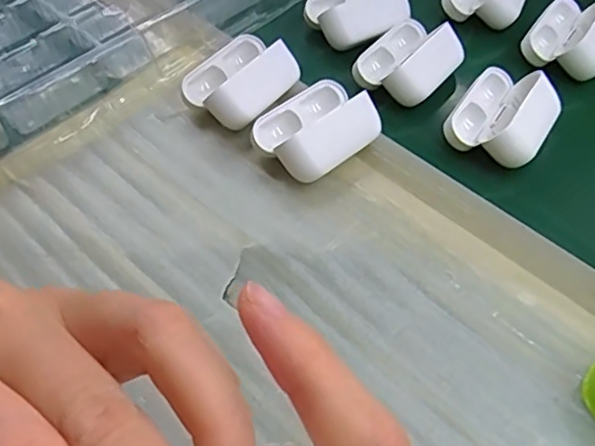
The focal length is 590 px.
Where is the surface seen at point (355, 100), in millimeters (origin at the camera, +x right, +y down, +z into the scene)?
(32, -68, 327)

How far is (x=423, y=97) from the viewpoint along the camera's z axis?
1.185ft

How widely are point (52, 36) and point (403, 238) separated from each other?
0.26 m

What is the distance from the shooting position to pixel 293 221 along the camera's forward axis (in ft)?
1.02

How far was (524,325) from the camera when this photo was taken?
0.27 m

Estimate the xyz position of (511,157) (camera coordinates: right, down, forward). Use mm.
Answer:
(121, -37, 332)

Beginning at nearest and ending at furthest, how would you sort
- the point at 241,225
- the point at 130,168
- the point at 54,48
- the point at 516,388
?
the point at 516,388, the point at 241,225, the point at 130,168, the point at 54,48

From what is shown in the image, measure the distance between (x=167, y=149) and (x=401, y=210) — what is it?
0.466ft

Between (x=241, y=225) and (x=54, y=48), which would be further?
(x=54, y=48)

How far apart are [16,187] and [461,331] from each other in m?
0.25

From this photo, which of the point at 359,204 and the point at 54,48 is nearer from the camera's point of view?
the point at 359,204

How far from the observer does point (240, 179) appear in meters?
0.33

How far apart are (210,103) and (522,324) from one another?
0.20m

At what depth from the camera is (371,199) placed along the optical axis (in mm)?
322

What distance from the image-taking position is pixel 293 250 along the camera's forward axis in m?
0.30

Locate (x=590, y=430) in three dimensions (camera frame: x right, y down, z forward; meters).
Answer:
(0.123, 0.087, 0.246)

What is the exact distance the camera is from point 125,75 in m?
0.39

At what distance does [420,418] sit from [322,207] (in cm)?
11.9

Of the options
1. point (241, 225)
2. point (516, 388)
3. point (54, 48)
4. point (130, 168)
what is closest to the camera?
point (516, 388)

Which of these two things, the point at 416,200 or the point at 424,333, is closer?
the point at 424,333

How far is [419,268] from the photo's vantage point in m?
0.29

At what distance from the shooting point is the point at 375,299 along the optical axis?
11.23 inches

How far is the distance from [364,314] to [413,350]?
0.03 meters
